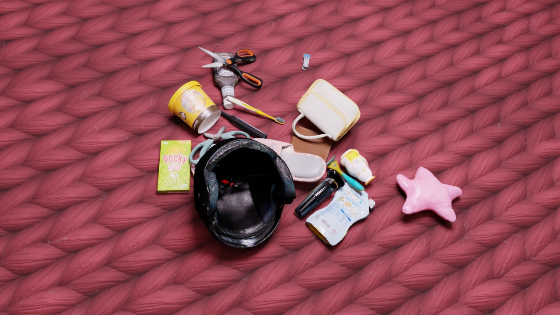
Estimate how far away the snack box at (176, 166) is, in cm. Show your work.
Edges: (175, 140), (173, 193)
True span across the view ≈ 15.0 cm
Apparent span = √((175 - 173)² + (193 - 140)²) = 53 px
Focal length ≈ 400 px
Depth = focal length × true span / apparent span = 400 × 15.0 / 53 = 113.2 cm
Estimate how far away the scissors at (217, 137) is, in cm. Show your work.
Edges: (189, 161), (247, 133)
True span across the view ≈ 18.2 cm
Apparent span = √((247 - 189)² + (161 - 133)²) = 64 px
Depth = focal length × true span / apparent span = 400 × 18.2 / 64 = 113.8 cm
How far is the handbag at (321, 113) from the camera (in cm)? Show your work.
Edges: (336, 88), (298, 137)
True span across the view ≈ 18.0 cm
Apparent span = √((336 - 298)² + (137 - 88)²) = 62 px
Depth = focal length × true span / apparent span = 400 × 18.0 / 62 = 116.1 cm
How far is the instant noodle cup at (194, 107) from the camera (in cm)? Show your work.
Edges: (177, 90), (212, 125)
True span across the view ≈ 14.7 cm
Apparent span = √((212 - 177)² + (125 - 90)²) = 49 px
Depth = focal length × true span / apparent span = 400 × 14.7 / 49 = 120.0 cm
